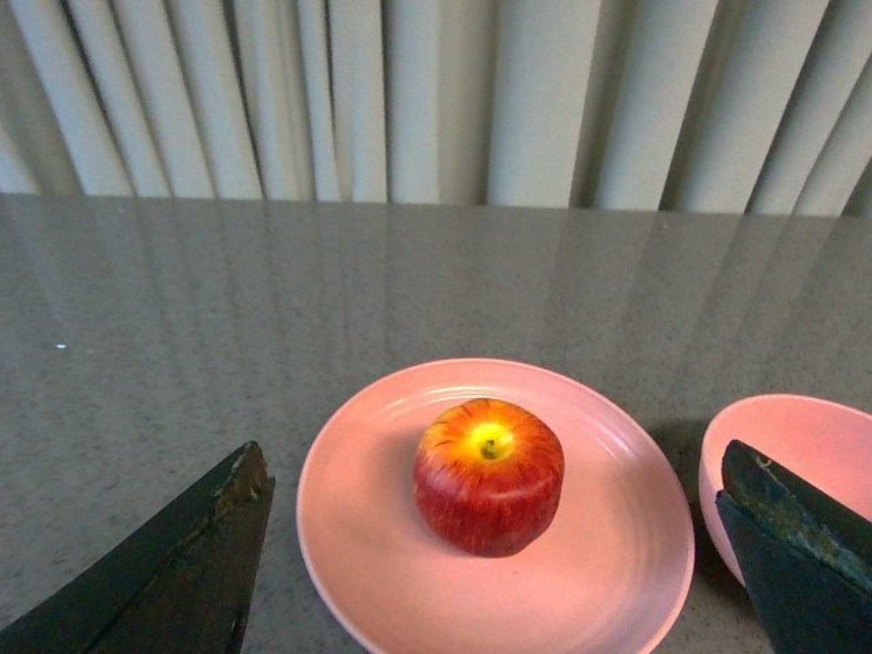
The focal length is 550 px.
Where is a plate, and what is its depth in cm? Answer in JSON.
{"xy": [613, 574], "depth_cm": 26.1}
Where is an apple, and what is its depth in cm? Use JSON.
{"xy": [488, 476], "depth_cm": 23.1}
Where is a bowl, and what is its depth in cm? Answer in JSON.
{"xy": [792, 444], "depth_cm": 30.2}
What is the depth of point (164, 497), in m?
0.290
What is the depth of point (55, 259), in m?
0.492
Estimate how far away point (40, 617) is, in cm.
6.1
